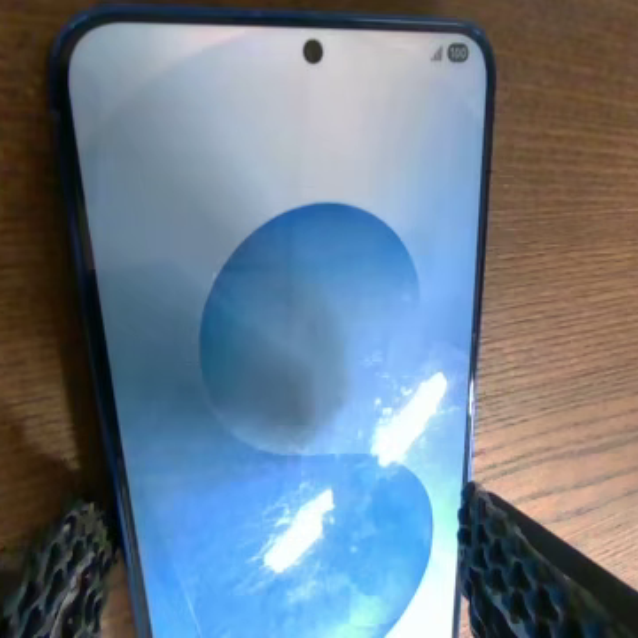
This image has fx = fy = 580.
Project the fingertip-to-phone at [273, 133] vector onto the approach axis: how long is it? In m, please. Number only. 0.016
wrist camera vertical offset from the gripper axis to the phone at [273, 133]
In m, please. 0.060 up
